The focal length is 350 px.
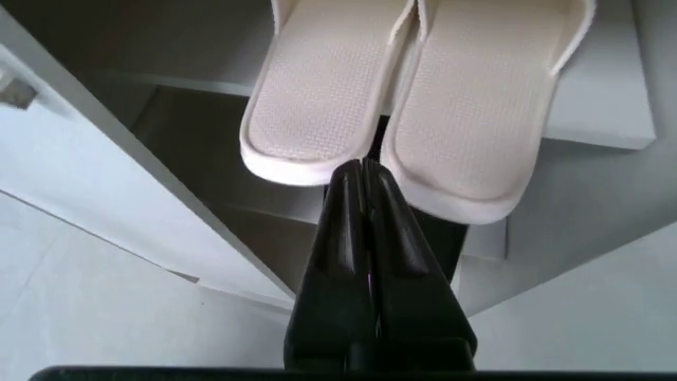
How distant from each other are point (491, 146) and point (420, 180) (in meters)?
0.039

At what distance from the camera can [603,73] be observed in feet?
0.651

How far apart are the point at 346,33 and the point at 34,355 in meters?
1.012

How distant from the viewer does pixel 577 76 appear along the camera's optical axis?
0.201m

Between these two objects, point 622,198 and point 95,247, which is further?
point 95,247

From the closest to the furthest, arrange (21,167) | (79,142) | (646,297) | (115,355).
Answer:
(646,297), (79,142), (21,167), (115,355)

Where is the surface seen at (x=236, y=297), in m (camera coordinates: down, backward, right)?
(0.249, -0.793, -0.226)

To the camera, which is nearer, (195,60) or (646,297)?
(646,297)

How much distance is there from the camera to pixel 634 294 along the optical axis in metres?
0.158

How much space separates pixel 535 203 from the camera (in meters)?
0.318

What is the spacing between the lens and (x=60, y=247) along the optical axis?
89.4 cm

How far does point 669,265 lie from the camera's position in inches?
5.48

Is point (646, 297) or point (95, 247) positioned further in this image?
point (95, 247)

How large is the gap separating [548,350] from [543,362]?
0.026 metres

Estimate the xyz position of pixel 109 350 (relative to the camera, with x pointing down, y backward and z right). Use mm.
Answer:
(361, -770, -503)

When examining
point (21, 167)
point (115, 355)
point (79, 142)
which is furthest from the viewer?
point (115, 355)

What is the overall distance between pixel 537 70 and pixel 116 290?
3.120 ft

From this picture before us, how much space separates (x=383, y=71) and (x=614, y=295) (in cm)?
16.5

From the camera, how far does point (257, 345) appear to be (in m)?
0.743

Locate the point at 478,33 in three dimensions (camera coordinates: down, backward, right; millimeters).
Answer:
(-90, -200, 83)

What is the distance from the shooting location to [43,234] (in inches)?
36.06

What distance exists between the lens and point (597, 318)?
185 mm

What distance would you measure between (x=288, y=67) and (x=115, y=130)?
105mm
